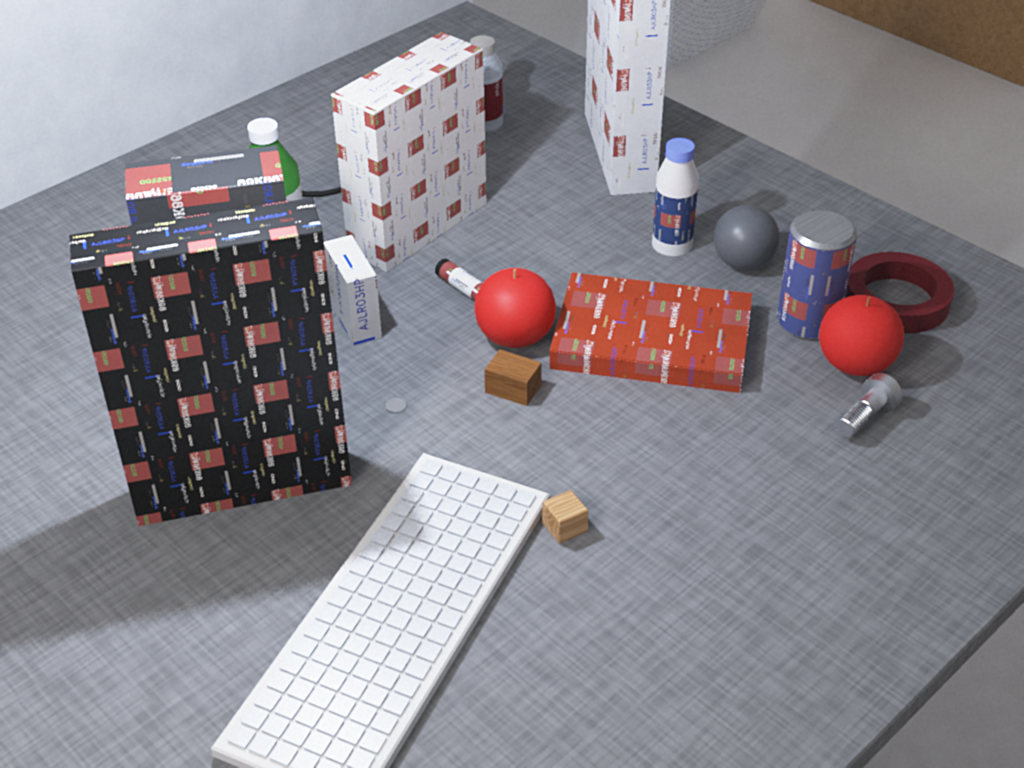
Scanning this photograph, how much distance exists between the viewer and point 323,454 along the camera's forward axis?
4.265 ft

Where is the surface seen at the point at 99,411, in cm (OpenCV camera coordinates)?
(-40.7, 2.7, 141.4)

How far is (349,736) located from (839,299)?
681 mm

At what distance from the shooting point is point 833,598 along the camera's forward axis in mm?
1230

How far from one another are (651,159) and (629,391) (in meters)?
0.358

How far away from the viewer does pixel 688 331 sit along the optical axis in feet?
4.796

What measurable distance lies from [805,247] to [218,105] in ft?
2.681

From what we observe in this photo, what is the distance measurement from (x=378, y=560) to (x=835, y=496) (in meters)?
0.424

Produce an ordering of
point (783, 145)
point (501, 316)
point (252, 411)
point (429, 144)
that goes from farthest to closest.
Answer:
point (783, 145) → point (429, 144) → point (501, 316) → point (252, 411)

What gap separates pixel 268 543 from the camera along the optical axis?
1282 millimetres

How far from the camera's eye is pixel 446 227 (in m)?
1.635

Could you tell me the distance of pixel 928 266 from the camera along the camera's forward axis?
5.062 feet

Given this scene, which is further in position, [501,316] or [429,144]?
[429,144]

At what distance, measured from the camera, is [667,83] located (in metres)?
3.133

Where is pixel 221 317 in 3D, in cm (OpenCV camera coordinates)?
(-23.8, -5.4, 117.2)

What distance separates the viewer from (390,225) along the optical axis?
1550 millimetres

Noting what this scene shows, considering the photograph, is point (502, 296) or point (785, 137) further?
point (785, 137)
